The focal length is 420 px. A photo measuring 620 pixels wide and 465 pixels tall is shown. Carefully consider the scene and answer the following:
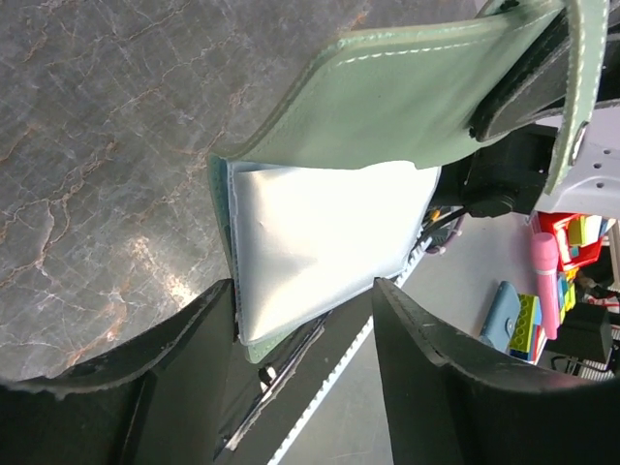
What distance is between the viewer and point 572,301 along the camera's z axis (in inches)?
35.29

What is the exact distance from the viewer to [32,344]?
9.83 inches

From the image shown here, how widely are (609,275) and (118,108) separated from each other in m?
1.577

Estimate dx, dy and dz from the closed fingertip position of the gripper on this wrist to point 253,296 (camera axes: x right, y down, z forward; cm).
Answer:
(-1.6, 0.2, -1.3)

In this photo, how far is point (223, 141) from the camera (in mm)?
329

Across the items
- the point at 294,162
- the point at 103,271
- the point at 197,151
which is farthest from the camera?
the point at 197,151

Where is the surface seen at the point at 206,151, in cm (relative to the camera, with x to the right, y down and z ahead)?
(-7.9, -6.2, 32.0)

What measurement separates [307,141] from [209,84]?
25.1 centimetres

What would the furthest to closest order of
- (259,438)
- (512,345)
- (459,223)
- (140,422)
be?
(512,345) → (459,223) → (259,438) → (140,422)

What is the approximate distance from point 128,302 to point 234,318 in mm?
178

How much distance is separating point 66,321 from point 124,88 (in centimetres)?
15.5

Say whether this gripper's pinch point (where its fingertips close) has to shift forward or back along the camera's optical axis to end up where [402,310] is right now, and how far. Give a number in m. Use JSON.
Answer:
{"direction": "back", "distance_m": 0.042}

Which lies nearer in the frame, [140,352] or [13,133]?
[140,352]

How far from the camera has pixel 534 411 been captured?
4.6 cm

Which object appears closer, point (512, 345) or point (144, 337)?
point (144, 337)

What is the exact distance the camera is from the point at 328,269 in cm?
14.9

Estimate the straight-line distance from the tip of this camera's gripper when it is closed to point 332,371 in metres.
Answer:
0.303

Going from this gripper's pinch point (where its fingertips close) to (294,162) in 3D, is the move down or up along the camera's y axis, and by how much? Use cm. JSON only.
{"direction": "up", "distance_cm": 3.6}

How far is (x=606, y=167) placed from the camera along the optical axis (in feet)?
1.205

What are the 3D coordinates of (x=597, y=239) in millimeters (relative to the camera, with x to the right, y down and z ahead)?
(548, 14, 795)

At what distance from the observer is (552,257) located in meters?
0.742

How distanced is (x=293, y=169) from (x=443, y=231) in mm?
474

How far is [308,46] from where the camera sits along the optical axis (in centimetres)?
38.3

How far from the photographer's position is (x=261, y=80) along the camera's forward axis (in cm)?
34.9

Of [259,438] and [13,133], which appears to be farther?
[259,438]

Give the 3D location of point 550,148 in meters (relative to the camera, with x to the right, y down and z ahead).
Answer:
(0.221, -0.077, 0.384)

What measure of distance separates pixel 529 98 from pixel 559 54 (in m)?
0.012
